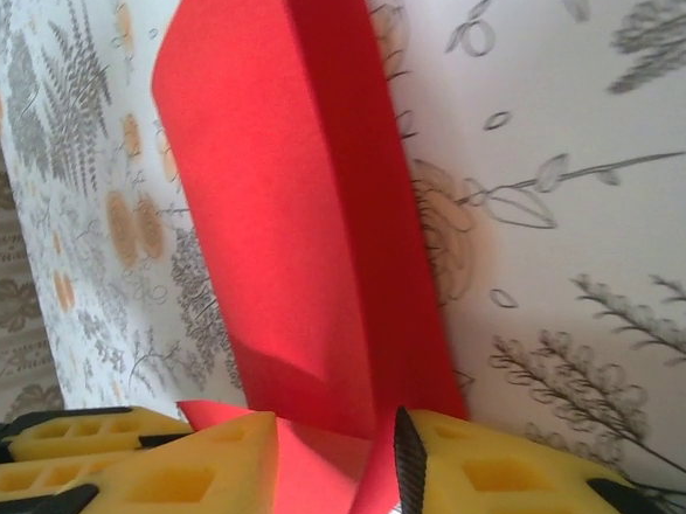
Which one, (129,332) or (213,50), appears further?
(129,332)

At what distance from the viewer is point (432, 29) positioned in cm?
7.9

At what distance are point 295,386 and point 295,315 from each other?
0.83 inches

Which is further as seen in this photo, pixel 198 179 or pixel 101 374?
pixel 101 374

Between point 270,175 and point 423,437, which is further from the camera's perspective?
point 270,175

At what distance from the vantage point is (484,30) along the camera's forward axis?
0.072m

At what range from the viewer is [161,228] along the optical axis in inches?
7.41

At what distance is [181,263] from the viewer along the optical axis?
0.591 ft

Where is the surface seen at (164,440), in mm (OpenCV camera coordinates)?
(-60, 62, 151)

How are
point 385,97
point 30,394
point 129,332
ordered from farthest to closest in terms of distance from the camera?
point 30,394
point 129,332
point 385,97

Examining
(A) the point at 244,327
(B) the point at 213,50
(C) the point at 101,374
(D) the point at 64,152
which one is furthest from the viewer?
(C) the point at 101,374

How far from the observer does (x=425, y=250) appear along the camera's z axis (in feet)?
0.294

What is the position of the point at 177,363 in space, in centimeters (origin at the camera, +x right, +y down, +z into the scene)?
(-7.7, 4.9, 20.8)

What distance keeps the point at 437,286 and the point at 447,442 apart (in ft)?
0.095

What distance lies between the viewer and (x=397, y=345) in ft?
0.291

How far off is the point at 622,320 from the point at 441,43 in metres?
0.053

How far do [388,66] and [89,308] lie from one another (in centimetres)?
30.9

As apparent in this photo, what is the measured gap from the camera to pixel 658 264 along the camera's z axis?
2.43 inches

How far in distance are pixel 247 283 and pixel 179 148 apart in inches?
2.12

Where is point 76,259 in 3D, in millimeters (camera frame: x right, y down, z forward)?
(-190, 2, 320)

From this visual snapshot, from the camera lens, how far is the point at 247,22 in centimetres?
9.8

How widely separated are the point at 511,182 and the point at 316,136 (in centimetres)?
3.7

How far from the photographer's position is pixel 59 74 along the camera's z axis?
25.7 cm
